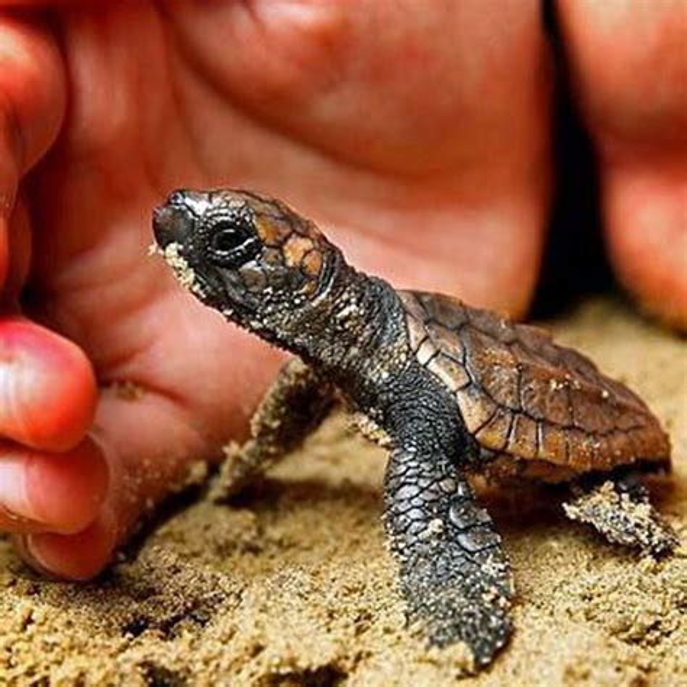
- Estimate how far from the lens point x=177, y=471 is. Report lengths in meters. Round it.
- 0.22 m
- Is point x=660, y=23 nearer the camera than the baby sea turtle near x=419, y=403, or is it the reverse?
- the baby sea turtle near x=419, y=403
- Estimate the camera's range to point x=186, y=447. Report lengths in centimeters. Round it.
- 22 cm
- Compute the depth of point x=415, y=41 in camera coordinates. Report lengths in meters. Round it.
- 0.24 m
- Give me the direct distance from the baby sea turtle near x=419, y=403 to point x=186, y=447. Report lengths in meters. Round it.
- 0.04 m
